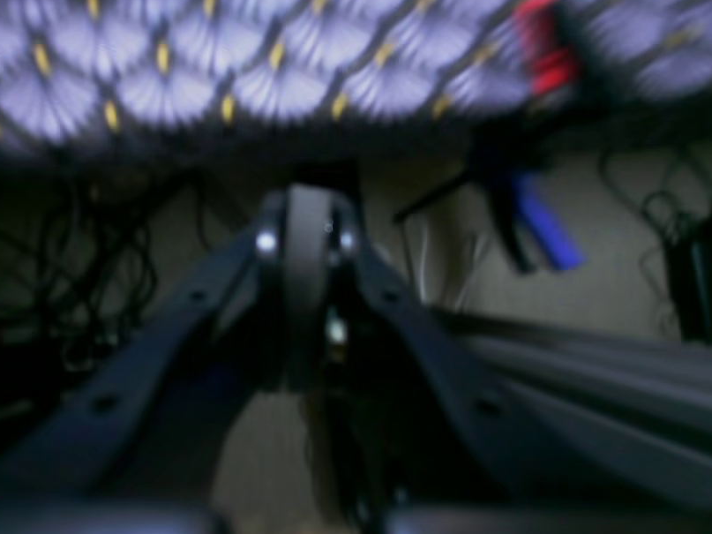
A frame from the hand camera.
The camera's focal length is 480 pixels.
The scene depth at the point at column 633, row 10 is 190mm.
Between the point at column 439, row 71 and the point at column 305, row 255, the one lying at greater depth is the point at column 439, row 71.
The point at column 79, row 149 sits 154mm from the camera.
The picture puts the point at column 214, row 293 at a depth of 85mm.
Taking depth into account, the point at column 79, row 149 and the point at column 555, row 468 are 165mm apart.
